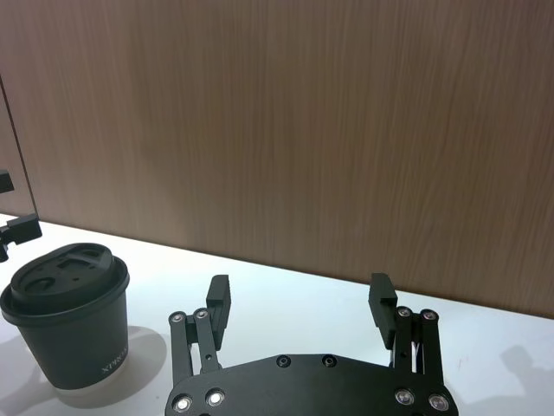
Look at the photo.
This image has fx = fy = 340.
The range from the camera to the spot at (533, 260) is 36.2 cm.
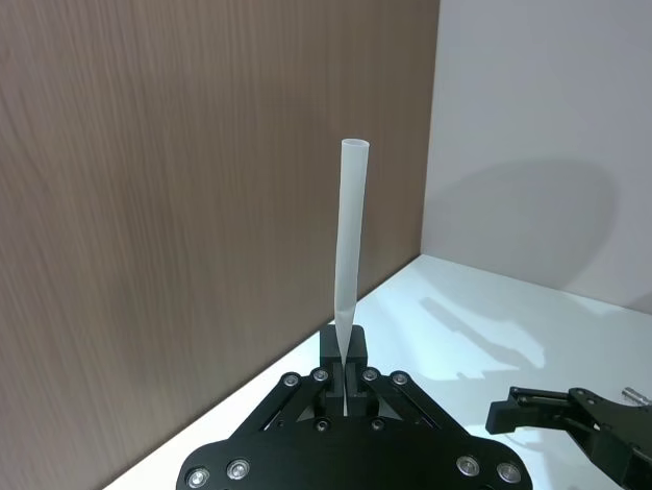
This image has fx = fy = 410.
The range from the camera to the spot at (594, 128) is 61.3 cm.
